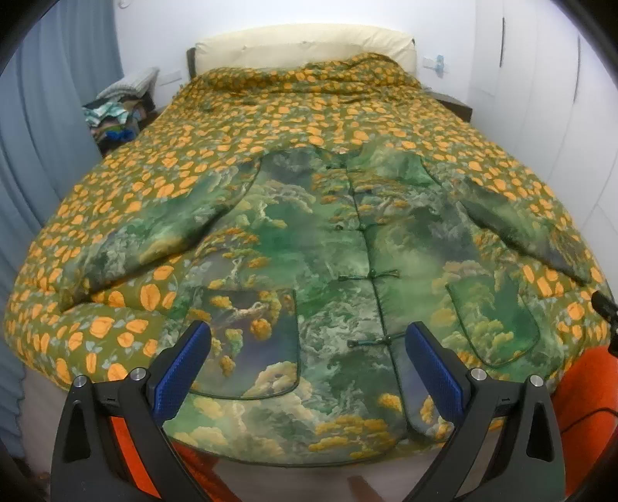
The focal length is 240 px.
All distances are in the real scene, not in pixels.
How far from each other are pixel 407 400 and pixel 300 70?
1.516 meters

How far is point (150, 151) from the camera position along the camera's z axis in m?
0.737

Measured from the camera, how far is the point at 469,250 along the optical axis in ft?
1.105

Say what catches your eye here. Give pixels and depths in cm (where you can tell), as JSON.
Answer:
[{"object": "orange-flowered green quilt", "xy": [270, 116], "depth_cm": 84.3}, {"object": "cream headboard", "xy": [305, 44]}, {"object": "padded green jacket", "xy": [328, 251], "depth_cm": 35.5}]

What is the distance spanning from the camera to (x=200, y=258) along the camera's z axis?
0.344 metres

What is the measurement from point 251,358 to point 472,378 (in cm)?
22.8

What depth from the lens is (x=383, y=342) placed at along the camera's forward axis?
0.254 metres

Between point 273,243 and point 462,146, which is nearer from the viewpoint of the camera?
point 273,243

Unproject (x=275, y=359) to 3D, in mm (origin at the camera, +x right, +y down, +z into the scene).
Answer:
(-34, 113, 242)

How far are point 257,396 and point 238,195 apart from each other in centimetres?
34.1

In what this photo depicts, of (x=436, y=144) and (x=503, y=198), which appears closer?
(x=503, y=198)

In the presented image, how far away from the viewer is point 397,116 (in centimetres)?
85.5

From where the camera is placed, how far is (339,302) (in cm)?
29.8

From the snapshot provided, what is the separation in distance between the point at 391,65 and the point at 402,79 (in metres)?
0.143

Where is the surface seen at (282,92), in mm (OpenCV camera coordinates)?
(-135, -915, 1099)

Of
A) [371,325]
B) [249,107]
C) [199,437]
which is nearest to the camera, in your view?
[199,437]

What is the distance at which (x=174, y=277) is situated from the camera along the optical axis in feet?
1.127

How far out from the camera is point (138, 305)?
1.052 ft
